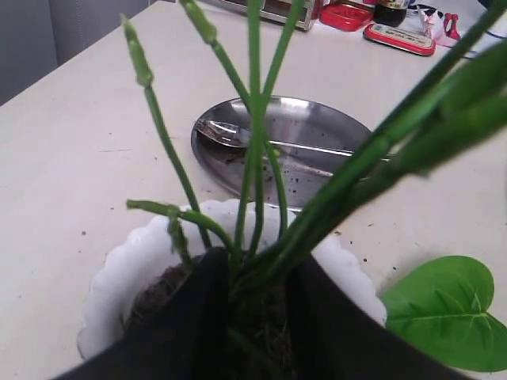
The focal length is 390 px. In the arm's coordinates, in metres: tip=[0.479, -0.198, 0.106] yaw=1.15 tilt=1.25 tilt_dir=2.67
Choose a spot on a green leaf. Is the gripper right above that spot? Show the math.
Green leaf: pixel (437, 306)
Where the gripper would land: below the picture
Gap right in the picture ≈ 0.143 m
Gap up in the picture ≈ 0.077 m
Picture right, in the arm's axes = (cos(yaw), sin(yaw)) = (cos(1.15), sin(1.15)) = (0.408, 0.913)
Picture up, in the arm's axes = (-sin(yaw), cos(yaw)) = (-0.913, 0.408)
Move = gap right × picture right + gap up × picture up = 0.143 × (0.408, 0.913) + 0.077 × (-0.913, 0.408) = (-0.012, 0.162) m
New position = tip + move = (0.479, -0.198) + (-0.012, 0.162) = (0.467, -0.036) m
Length of the move = √((-0.012)² + 0.162²) = 0.162 m
Lined up (within 0.02 m)? 0.162 ≥ 0.02, so no
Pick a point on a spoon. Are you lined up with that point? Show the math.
Spoon: pixel (230, 134)
Where the gripper would land: below the picture
Gap right in the picture ≈ -0.006 m
Gap up in the picture ≈ 0.250 m
Picture right, in the arm's axes = (cos(yaw), sin(yaw)) = (cos(1.15), sin(1.15)) = (0.408, 0.913)
Picture up, in the arm's axes = (-sin(yaw), cos(yaw)) = (-0.913, 0.408)
Move = gap right × picture right + gap up × picture up = -0.006 × (0.408, 0.913) + 0.250 × (-0.913, 0.408) = (-0.231, 0.097) m
New position = tip + move = (0.479, -0.198) + (-0.231, 0.097) = (0.248, -0.101) m
Length of the move = √((-0.231)² + 0.097²) = 0.251 m
Lined up (within 0.02 m)? 0.251 ≥ 0.02, so no
